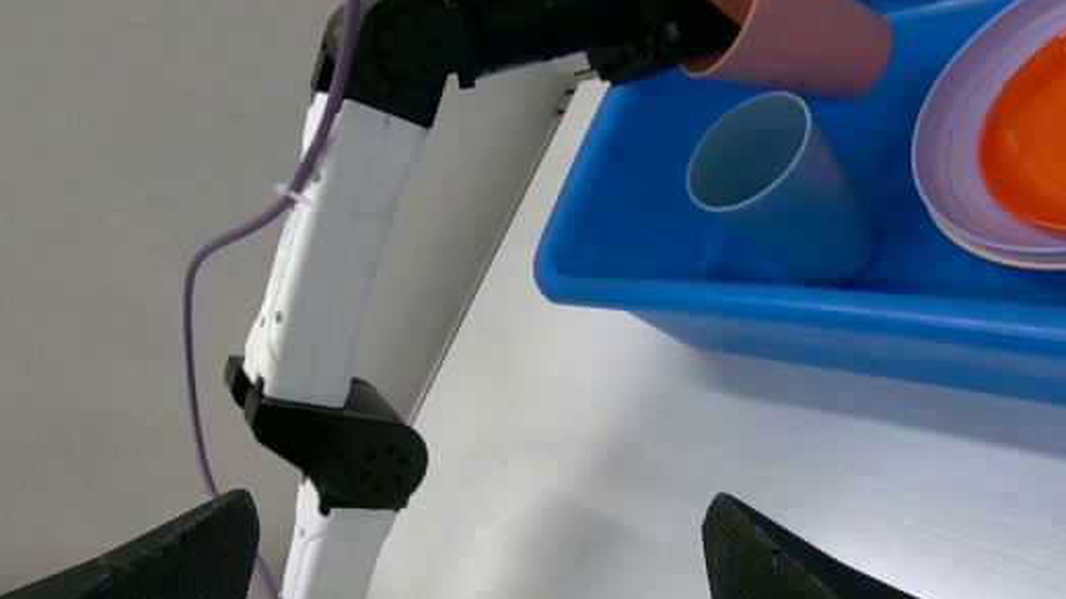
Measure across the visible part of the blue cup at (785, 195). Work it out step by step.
True size ≈ 7.2 cm
Edge pixels: (730, 226), (839, 167)
Size in pixels = √((839 - 730)² + (226 - 167)²) = 124 px
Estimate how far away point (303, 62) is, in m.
0.821
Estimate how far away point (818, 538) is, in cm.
50.7
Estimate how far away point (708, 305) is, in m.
0.458
